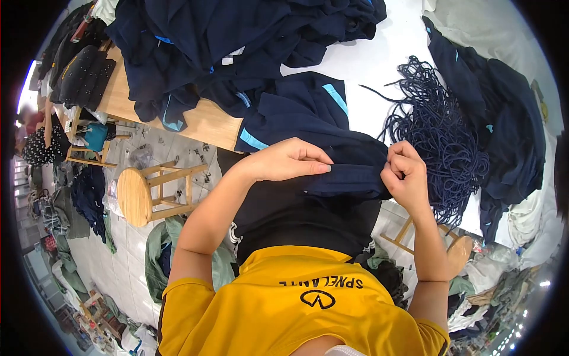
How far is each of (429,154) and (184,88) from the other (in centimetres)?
67.4

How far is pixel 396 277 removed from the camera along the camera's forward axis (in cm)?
109.9

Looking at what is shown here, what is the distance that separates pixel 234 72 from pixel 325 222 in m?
0.39

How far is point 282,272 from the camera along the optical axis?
233 millimetres

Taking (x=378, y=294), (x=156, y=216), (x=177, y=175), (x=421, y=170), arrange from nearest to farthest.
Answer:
(x=378, y=294)
(x=421, y=170)
(x=156, y=216)
(x=177, y=175)

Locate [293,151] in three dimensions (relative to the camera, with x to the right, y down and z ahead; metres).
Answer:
(0.004, -0.036, 0.257)

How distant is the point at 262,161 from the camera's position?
0.824 ft

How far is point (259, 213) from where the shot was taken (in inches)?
18.94

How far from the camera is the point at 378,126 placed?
42.9cm

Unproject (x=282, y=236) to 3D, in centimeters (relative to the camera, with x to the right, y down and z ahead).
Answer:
(-1.6, 12.4, 37.3)

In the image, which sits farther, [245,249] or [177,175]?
[177,175]

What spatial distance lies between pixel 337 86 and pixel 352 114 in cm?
8.0

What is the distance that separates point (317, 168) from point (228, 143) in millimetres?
278

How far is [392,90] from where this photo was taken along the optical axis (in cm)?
41.6

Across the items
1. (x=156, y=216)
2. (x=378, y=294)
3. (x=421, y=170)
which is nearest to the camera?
(x=378, y=294)

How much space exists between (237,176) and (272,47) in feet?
1.01

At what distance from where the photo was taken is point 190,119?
1.468 ft

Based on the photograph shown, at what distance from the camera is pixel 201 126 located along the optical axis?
45.0cm

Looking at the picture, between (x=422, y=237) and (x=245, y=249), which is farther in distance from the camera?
(x=245, y=249)

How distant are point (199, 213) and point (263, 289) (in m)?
0.15

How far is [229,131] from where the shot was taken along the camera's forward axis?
0.45 m

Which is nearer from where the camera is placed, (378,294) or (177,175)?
(378,294)

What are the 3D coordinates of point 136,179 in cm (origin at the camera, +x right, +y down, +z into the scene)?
(-70.3, 1.2, 61.6)
